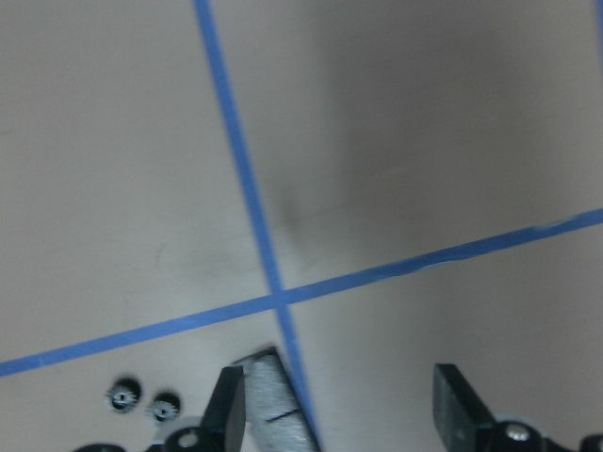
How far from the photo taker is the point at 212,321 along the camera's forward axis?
29.8 centimetres

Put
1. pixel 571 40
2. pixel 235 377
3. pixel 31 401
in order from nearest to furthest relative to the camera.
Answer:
pixel 235 377, pixel 571 40, pixel 31 401

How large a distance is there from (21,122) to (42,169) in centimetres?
3.3

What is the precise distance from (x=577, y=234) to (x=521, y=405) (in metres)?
0.12

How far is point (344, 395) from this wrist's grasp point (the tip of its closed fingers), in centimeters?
15.7

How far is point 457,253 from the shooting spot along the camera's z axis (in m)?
0.29

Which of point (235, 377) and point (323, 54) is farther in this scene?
point (323, 54)

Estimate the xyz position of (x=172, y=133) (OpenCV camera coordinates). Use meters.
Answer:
(-0.085, -0.061, 0.284)

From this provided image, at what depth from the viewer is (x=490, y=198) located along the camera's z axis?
11.29 inches

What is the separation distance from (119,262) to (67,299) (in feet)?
0.15

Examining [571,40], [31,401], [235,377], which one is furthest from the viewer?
[31,401]

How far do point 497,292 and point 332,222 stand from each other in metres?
0.12

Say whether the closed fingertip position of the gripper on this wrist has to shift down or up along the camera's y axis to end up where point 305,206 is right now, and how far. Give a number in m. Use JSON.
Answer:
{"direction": "up", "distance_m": 0.071}

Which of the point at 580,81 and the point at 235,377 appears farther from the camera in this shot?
the point at 580,81

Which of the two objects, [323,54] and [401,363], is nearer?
[323,54]

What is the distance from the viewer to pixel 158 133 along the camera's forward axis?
0.28 meters

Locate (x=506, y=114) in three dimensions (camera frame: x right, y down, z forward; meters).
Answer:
(0.130, -0.073, 0.280)

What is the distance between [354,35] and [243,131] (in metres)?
0.09

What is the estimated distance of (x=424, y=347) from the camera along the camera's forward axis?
299 mm

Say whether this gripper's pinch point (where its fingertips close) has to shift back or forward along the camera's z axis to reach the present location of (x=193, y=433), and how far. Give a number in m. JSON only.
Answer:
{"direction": "back", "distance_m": 0.053}

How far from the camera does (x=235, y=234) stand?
0.956 ft

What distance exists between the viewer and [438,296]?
29.5cm

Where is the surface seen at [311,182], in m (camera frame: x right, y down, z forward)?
(0.005, -0.030, 0.287)

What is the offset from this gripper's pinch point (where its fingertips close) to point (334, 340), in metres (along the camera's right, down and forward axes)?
(0.009, 0.020, 0.139)

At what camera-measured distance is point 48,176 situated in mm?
288

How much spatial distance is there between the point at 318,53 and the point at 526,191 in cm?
16.2

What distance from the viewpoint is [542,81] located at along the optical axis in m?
0.28
